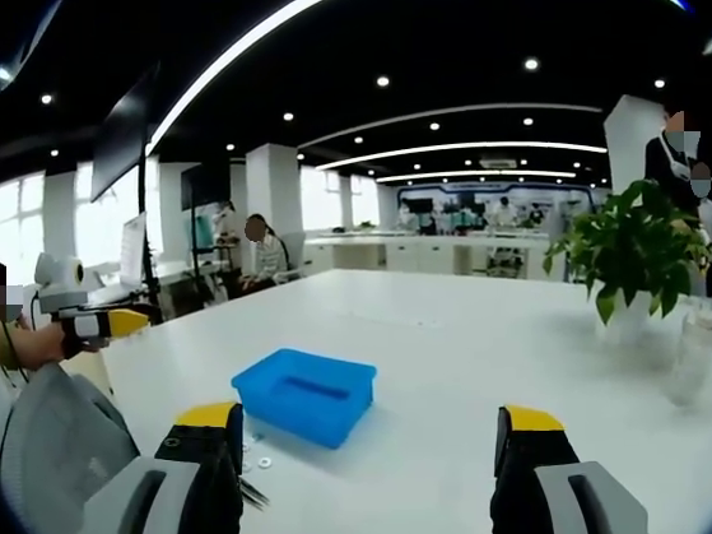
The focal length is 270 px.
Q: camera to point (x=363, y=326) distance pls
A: around 617 mm
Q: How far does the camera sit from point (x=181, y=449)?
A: around 80 mm
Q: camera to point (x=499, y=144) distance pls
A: around 4000 mm
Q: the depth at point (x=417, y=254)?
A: around 2798 mm
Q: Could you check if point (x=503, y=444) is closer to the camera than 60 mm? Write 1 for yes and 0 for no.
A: 0
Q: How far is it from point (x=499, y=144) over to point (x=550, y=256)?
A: around 4642 mm
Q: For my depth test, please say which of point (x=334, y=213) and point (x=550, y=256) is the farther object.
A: point (x=334, y=213)
